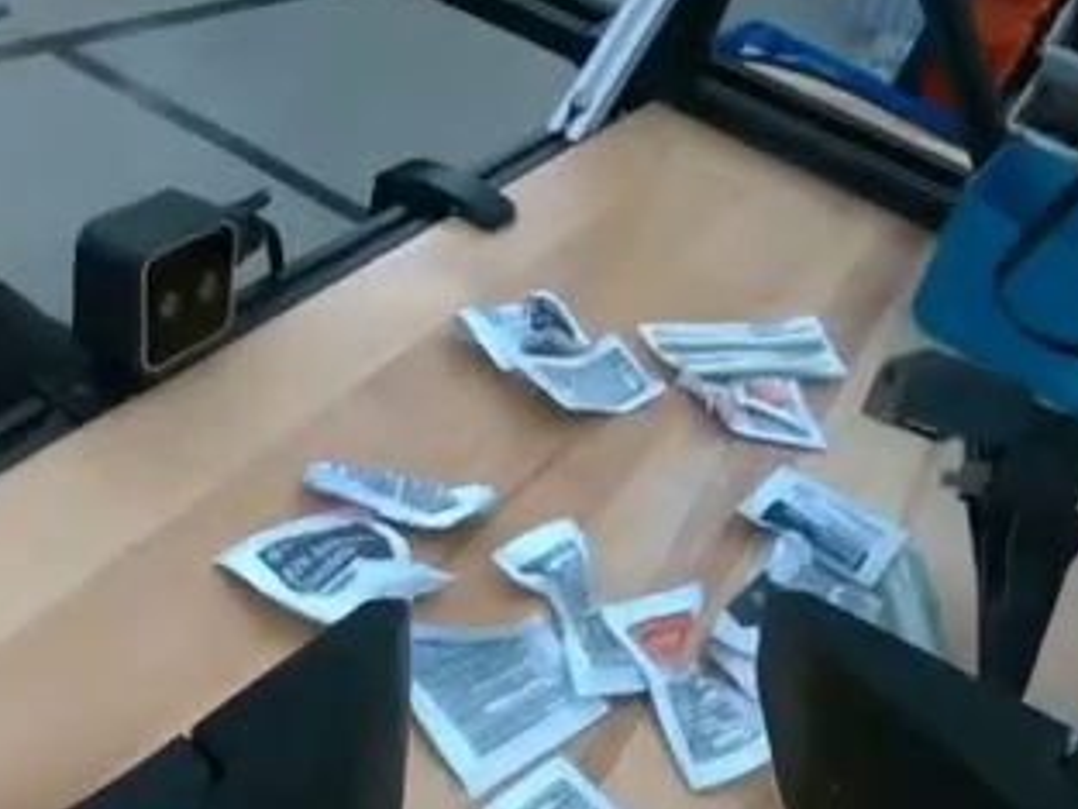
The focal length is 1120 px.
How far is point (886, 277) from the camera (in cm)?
56.9
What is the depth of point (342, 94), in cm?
245.5
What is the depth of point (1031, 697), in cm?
35.5
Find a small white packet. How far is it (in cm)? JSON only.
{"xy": [504, 714], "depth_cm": 29.0}
